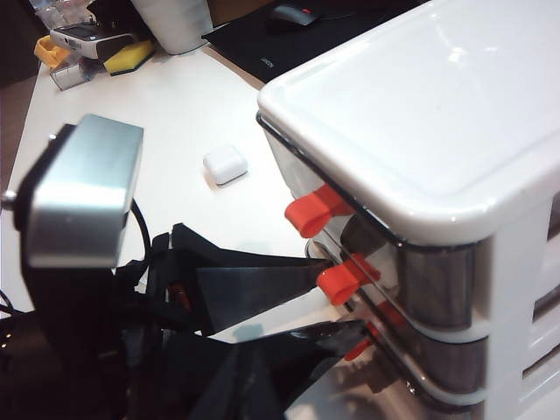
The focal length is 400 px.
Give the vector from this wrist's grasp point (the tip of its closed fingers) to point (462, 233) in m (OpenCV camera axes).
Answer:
(0.054, -0.031, 0.006)

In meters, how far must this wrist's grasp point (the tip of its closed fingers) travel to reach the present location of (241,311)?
0.122

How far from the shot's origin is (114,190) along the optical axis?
0.113 meters

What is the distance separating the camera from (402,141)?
13.0 centimetres

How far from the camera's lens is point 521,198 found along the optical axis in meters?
0.103

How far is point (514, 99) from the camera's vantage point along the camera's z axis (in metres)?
0.129

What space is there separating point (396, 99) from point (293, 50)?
0.515 meters

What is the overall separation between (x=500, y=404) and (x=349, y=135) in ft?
0.460

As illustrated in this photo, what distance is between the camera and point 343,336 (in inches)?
6.71

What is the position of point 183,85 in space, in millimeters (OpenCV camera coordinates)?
(-184, -224, 723)

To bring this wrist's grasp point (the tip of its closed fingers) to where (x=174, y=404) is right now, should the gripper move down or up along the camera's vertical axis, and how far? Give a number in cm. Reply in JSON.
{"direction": "down", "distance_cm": 2.8}

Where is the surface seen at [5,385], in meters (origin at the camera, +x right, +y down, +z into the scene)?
(-0.107, 0.067, 0.151)

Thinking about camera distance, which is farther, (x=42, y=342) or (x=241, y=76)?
(x=241, y=76)

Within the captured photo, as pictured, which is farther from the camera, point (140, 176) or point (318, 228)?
point (140, 176)

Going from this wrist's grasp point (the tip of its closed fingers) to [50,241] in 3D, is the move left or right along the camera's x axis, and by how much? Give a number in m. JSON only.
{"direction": "left", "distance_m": 0.055}

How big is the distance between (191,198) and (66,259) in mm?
330

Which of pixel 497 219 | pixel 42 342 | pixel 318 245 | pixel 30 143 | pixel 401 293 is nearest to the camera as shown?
pixel 497 219

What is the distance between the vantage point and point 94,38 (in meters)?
0.928

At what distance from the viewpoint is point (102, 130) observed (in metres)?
0.133

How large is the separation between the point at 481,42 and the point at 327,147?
0.083 metres

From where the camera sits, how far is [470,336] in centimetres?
13.3

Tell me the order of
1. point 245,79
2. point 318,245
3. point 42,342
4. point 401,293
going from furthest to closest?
point 245,79
point 318,245
point 42,342
point 401,293

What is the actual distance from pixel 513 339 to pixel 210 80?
655 millimetres

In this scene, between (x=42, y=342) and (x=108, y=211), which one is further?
(x=42, y=342)

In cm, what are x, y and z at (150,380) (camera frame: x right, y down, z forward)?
(-4.6, 5.8, 13.6)

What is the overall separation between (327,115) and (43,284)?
11.4 centimetres

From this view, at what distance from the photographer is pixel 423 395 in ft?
0.579
